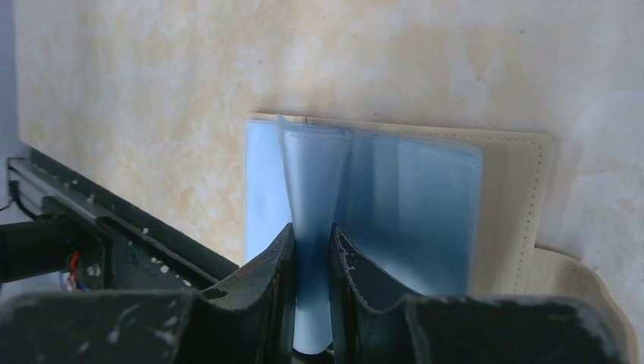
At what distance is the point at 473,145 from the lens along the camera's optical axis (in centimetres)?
13.2

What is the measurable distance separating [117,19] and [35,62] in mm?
251

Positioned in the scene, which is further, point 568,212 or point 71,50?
point 71,50

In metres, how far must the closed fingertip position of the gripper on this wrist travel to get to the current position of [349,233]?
0.02

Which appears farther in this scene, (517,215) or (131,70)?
(131,70)

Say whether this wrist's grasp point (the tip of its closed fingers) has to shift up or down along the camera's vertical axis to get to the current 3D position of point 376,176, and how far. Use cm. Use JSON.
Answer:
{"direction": "up", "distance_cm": 2.4}

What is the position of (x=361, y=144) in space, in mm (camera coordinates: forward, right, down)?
(154, 18, -19)

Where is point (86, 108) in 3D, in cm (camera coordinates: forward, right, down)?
(35.8, -26.1, -8.4)

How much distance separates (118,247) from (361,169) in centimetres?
29.6

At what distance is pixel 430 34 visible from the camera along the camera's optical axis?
5.49 inches

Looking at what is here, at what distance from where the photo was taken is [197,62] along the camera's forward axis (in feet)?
0.77

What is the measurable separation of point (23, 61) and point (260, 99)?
19.86 inches

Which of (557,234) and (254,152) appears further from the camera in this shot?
(254,152)

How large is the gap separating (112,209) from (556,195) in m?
0.39

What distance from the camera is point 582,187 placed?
11.3cm

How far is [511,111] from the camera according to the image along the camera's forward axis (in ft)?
0.41

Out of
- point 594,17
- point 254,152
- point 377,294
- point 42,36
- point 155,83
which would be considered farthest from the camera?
point 42,36

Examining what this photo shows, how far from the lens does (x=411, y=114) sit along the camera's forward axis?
0.481ft

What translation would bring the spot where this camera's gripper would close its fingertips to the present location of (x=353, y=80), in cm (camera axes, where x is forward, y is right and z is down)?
(1.4, 1.9, -7.2)

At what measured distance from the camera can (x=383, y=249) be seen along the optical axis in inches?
5.99

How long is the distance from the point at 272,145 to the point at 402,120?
7.4 cm

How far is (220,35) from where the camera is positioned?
218 millimetres

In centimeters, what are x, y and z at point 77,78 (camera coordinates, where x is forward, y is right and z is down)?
(36.5, -27.5, -11.9)

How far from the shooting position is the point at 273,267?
9.2 centimetres

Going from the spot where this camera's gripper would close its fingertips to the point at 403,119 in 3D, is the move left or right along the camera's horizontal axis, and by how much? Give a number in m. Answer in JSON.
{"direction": "right", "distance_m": 0.041}

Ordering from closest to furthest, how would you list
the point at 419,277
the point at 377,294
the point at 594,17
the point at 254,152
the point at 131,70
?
the point at 377,294 → the point at 594,17 → the point at 419,277 → the point at 254,152 → the point at 131,70
